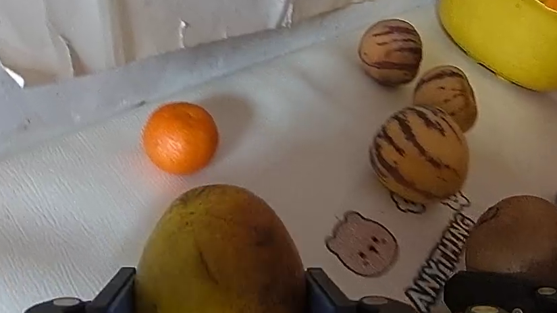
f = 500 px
Which is nearer the left edge of the frame, the small orange seen at (179, 137) or the kiwi seen at (520, 234)?
the small orange
Is the claim 'the yellow bowl seen at (536, 45) is not on the left side of the photo' correct?
yes
To move the view from the small orange seen at (179, 137) over to the kiwi seen at (520, 234), should the frame pan left or right?
right
If the image centre were the origin and the x-axis pointed right, would the yellow bowl seen at (536, 45)'s x value be positive or negative?
positive
